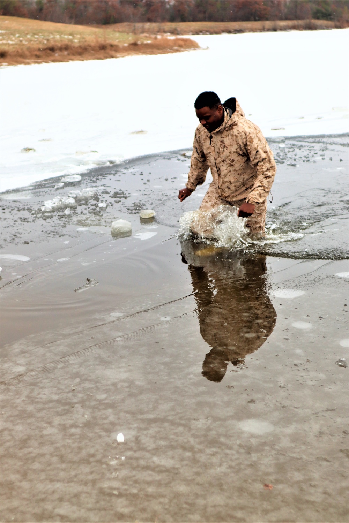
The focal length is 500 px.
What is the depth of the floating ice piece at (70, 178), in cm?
679.3
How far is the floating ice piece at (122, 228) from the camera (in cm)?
469.1
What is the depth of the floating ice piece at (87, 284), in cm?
361.7
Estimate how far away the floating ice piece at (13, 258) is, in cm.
419.9
